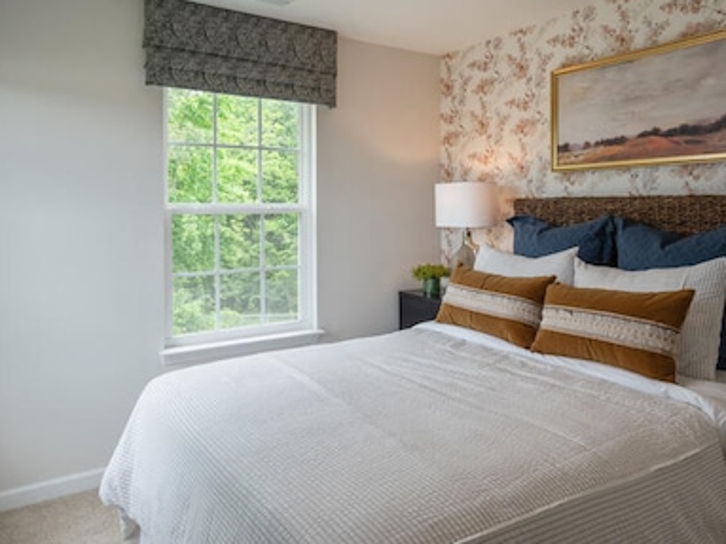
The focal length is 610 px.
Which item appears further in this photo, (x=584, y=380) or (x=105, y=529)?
(x=105, y=529)

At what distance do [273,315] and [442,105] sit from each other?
5.80 feet

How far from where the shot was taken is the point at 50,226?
2865 mm

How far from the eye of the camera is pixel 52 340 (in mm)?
2904

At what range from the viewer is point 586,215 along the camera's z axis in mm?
2951

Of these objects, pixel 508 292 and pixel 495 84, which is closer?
pixel 508 292

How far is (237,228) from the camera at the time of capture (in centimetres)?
342

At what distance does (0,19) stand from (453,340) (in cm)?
239

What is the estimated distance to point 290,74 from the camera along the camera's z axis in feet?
11.0

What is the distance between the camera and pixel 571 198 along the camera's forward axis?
309 cm

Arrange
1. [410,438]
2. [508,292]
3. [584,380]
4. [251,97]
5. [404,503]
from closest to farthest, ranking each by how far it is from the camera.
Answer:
[404,503] → [410,438] → [584,380] → [508,292] → [251,97]

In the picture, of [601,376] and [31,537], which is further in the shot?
[31,537]

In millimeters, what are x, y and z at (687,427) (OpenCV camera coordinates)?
(904, 432, 1656)

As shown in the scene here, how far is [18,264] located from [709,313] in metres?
2.83

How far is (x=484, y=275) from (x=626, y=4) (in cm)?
148

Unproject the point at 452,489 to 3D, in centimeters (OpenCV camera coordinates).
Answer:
(19, 46, 129)

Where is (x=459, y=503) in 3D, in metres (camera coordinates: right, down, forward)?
(0.20, 0.47, 1.24)

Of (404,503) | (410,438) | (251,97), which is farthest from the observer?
(251,97)

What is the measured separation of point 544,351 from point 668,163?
3.74 feet

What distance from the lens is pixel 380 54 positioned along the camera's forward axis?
3761mm

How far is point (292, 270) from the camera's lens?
3.63 metres

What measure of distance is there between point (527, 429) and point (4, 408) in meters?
2.36

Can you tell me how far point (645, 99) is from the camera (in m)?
2.79
